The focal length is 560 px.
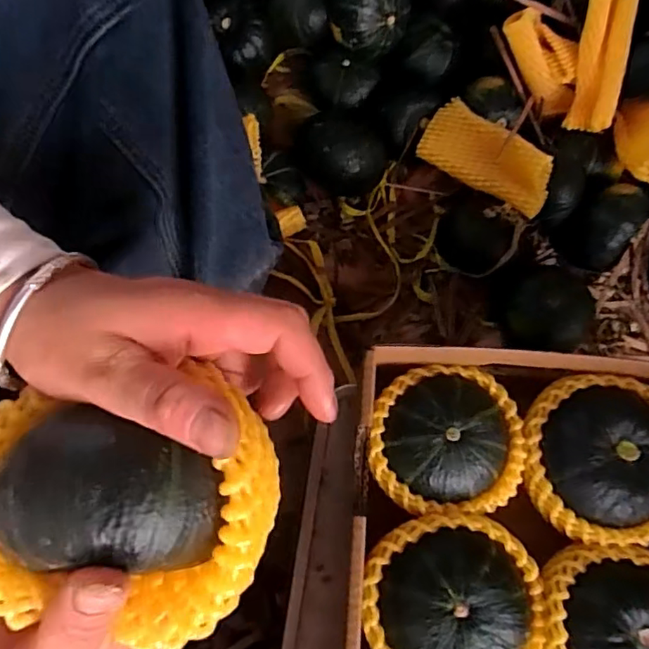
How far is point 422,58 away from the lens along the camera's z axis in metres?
0.605

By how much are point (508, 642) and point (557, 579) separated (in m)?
0.056

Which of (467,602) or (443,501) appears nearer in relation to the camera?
(467,602)

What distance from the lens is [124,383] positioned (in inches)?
7.56

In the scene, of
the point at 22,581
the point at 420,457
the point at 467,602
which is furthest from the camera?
the point at 420,457

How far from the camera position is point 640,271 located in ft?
1.940

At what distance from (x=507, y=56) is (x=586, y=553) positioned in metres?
0.473

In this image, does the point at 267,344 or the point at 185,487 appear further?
the point at 267,344

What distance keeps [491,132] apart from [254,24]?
11.90 inches

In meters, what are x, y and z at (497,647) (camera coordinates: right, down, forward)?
(0.108, 0.203, 0.353)

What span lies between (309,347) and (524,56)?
1.627 ft

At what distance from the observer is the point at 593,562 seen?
0.385 metres

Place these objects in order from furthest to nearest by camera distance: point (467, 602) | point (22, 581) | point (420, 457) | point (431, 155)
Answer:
1. point (431, 155)
2. point (420, 457)
3. point (467, 602)
4. point (22, 581)

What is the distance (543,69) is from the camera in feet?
1.880

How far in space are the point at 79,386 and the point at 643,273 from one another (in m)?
0.582

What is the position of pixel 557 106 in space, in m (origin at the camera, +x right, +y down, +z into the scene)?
(0.249, -0.233, 0.598)

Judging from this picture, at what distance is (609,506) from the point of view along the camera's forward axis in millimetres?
380

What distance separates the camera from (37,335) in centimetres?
20.6

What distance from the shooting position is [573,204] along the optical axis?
1.848ft

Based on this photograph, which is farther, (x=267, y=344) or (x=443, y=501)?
(x=443, y=501)

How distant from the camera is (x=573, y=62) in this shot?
1.850ft

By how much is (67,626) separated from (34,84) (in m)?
0.277

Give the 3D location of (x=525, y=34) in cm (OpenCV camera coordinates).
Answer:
(20.0, -29.0, 55.5)
